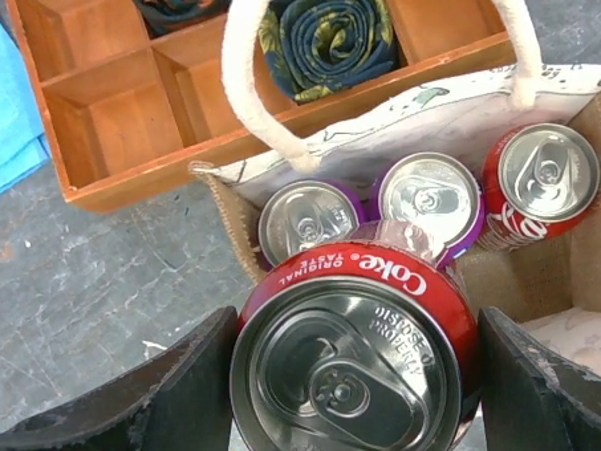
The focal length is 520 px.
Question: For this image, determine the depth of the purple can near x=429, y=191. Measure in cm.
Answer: Approximately 27.9 cm

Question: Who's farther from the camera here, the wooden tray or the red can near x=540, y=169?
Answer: The wooden tray

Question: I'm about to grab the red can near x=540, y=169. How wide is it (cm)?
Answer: Approximately 5.9 cm

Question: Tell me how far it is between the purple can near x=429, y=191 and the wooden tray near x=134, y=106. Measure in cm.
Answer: Approximately 26.3 cm

